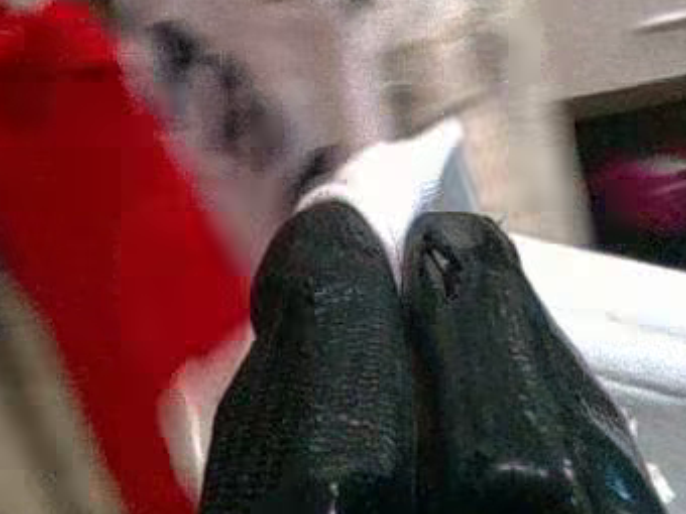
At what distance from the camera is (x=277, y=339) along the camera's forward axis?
2.73 inches

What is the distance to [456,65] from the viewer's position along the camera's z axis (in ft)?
1.75

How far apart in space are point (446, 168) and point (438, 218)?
21 mm

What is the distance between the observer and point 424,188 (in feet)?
0.34

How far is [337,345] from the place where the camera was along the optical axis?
0.07 metres

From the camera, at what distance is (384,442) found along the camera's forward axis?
0.06 metres

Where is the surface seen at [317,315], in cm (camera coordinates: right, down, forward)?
(-0.2, 0.5, 6.9)

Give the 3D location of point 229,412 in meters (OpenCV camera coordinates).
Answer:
(-0.009, 0.013, 0.068)

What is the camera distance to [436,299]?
76 mm

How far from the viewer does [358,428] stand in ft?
0.20

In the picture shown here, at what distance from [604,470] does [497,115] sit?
20.08 inches

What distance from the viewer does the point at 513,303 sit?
2.96 inches

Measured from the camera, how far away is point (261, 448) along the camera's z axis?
0.06 metres

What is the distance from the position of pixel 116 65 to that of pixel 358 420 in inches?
19.02

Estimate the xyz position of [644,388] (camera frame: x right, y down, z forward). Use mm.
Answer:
(38, 16, 105)

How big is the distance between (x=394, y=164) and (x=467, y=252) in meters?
0.03

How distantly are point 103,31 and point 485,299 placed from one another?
48.6 centimetres
